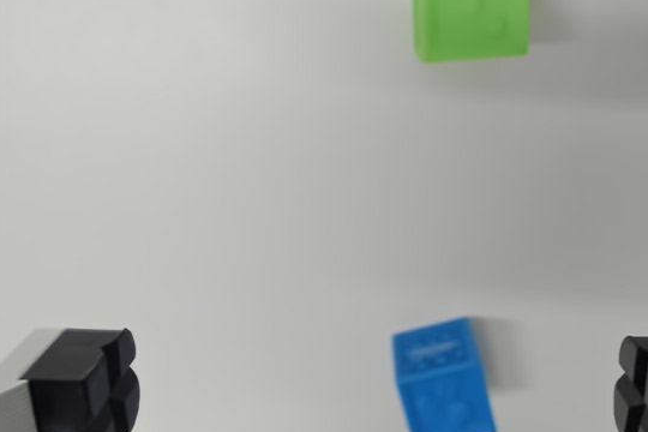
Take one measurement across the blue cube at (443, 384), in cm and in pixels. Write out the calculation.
True size ~ 5.2 cm
Opposite edges: (399, 394), (484, 375)
Size in the image = sqrt((484 - 399)**2 + (394 - 375)**2) = 87 px
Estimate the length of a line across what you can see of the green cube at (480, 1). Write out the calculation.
True size ~ 5.7 cm
Opposite edges: (414, 4), (528, 0)
Size in the image = sqrt((528 - 414)**2 + (4 - 0)**2) = 114 px
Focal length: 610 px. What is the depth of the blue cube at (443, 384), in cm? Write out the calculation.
Depth = focal length * true size / size in the image = 610 * 5.2 / 87 = 36.5 cm
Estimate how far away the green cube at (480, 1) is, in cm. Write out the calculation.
Depth = focal length * true size / size in the image = 610 * 5.7 / 114 = 30.5 cm
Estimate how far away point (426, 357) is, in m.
0.38
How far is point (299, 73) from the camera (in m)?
0.36
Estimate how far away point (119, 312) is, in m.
0.40
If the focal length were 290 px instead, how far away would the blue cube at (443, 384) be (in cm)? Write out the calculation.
Depth = focal length * true size / size in the image = 290 * 5.2 / 87 = 17.3 cm
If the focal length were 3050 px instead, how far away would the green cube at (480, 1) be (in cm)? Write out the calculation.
Depth = focal length * true size / size in the image = 3050 * 5.7 / 114 = 152.5 cm
